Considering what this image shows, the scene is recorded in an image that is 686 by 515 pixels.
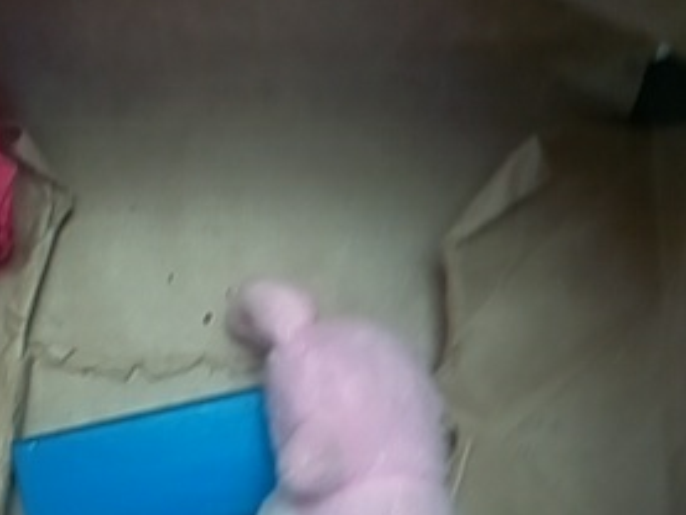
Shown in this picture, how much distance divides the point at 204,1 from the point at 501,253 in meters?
0.100

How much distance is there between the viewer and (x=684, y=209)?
0.226m

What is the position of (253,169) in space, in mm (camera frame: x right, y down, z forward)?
(-24, -24, 228)

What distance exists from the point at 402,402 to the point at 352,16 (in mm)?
102

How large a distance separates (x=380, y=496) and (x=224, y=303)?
69 mm

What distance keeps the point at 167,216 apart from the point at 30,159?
1.57 inches

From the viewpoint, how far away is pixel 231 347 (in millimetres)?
214

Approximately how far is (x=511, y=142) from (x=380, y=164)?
0.035m

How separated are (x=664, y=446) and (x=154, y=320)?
0.133 metres

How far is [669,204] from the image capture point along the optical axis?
0.750 feet

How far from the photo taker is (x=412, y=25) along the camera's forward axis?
8.83 inches

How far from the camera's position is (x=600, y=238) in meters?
0.229

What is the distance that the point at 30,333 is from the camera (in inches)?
8.17

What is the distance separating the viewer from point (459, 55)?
23.1 cm

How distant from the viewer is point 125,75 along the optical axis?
225 millimetres

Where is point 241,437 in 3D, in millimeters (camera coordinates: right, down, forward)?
(-23, 43, 195)

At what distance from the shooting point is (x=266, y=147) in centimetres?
23.0

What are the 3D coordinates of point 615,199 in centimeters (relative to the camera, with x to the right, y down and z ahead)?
(7.0, -1.5, 23.1)
